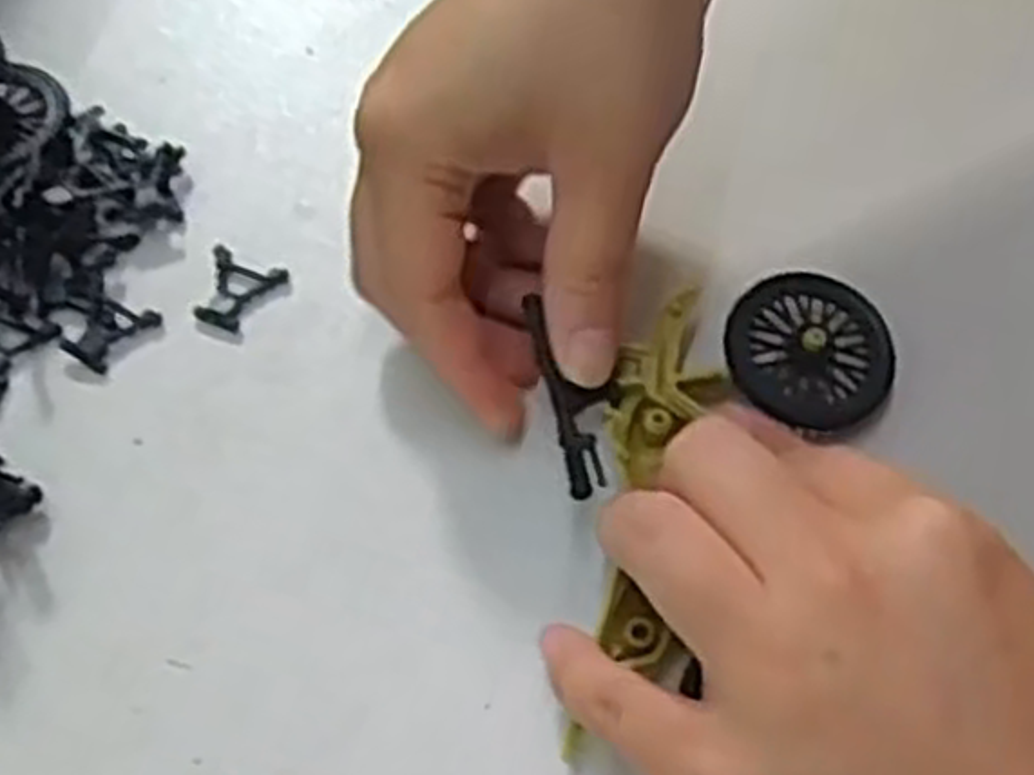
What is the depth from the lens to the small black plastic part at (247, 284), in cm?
33.5
